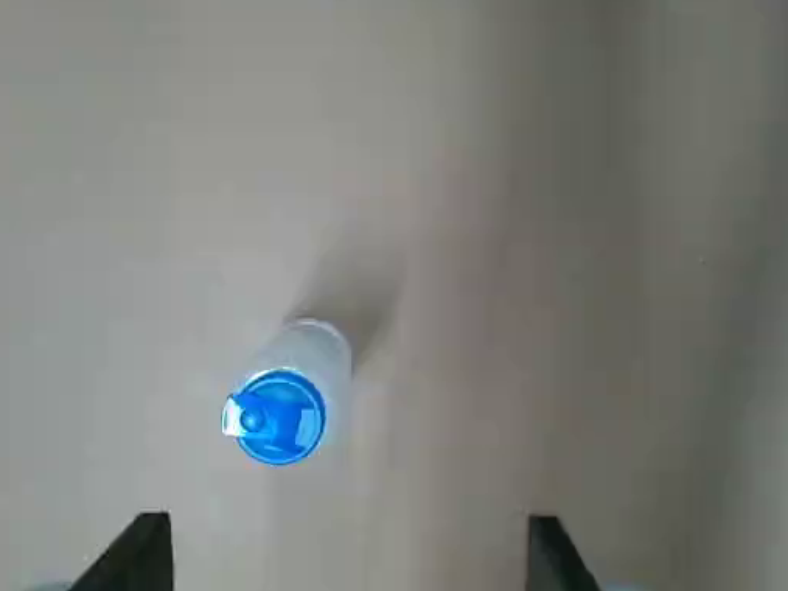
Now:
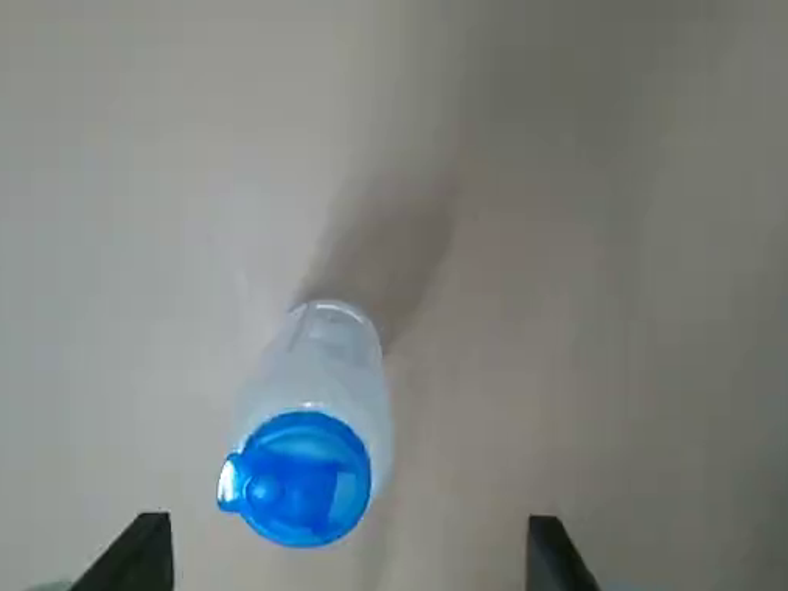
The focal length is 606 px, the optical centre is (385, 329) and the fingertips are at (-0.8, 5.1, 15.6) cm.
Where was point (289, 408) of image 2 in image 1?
[272, 369]
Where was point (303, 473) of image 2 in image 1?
[279, 409]
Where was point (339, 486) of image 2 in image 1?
[303, 419]
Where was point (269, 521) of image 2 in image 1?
[255, 443]
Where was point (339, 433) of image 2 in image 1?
[305, 386]
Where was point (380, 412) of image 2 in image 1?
[346, 400]
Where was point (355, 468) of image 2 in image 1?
[313, 408]
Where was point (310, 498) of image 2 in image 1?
[283, 426]
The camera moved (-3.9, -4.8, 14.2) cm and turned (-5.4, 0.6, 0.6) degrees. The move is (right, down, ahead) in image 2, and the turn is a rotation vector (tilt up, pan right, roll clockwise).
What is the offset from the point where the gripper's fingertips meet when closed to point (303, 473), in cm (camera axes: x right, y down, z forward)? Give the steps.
Match in image 1: (279, 409)
Lens distortion: small
With the camera's turn undone = (279, 409) rotated by (5.4, -0.6, -0.6) degrees = (274, 353)
Parallax in y = 353 - 473 = -120 px
Pixels from centre = 353 - 329 = 24 px
Depth = (focal length * move down - pixels from centre * move ahead) / parallax = (606 * (-4.8) - 24 * 14.2) / (-120) = (-2908.8 - 340.8) / (-120) = -3249.6 / (-120) = 27.1 cm
Right of the camera = (x - centre x) * depth / focal length = (303 - 385) * 27.1 / 606 = -3.7 cm
Down from the camera = (y - centre y) * depth / focal length = (473 - 329) * 27.1 / 606 = 6.4 cm
Offset = (right, down, depth) - fingertips = (-3.7, 6.4, 27.1) - (-0.8, 5.1, 15.6) = (-2.9, 1.3, 11.5) cm
Is that point where the fingertips would close? no
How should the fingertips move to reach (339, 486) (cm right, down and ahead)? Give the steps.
Match in image 1: (303, 419)
Lens distortion: small
With the camera's turn undone = (303, 419) rotated by (5.4, -0.6, -0.6) degrees = (298, 362)
Parallax in y = 362 - 486 = -124 px
Pixels from centre = 362 - 329 = 33 px
Depth = (focal length * move down - pixels from centre * move ahead) / parallax = (606 * (-4.8) - 33 * 14.2) / (-124) = (-2908.8 - 468.6) / (-124) = -3377.4 / (-124) = 27.2 cm
Right of the camera = (x - centre x) * depth / focal length = (339 - 385) * 27.2 / 606 = -2.1 cm
Down from the camera = (y - centre y) * depth / focal length = (486 - 329) * 27.2 / 606 = 7.0 cm
Offset = (right, down, depth) - fingertips = (-2.1, 7.0, 27.2) - (-0.8, 5.1, 15.6) = (-1.3, 1.9, 11.6) cm
Is that point where the fingertips would close? no
